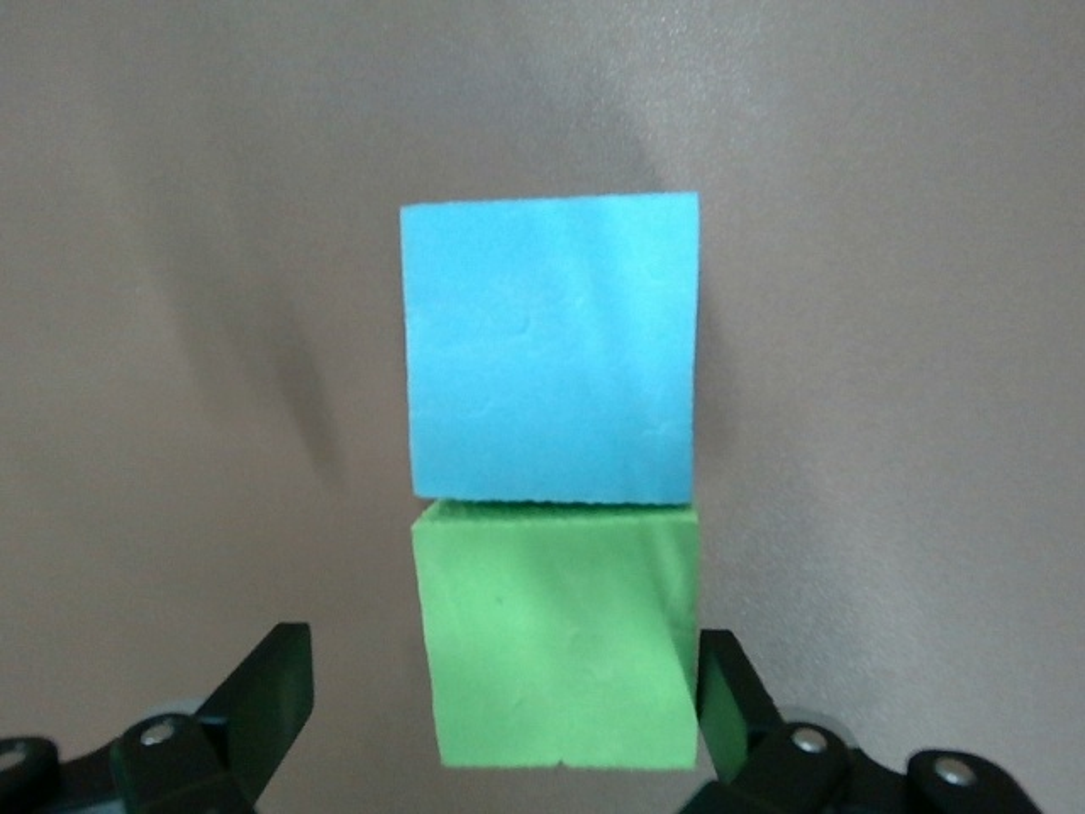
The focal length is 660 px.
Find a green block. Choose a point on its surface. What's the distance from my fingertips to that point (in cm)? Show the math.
Where the fingertips would meet: pixel (506, 662), depth ≈ 16.4 cm
Green block: pixel (560, 609), depth ≈ 14.1 cm
Forward = object depth − fingertip depth = 14.1 − 16.4 = -2.3 cm
Right of the fingertips ≈ 1.3 cm
Down from the fingertips ≈ -2.0 cm
Straight-line distance = √(forward² + right² + down²) = √((-2.3)² + 1.3² + (-2.0)²) = 3.3 cm
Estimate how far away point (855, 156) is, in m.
0.169
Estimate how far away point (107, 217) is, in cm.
20.2
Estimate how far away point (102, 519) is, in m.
0.224
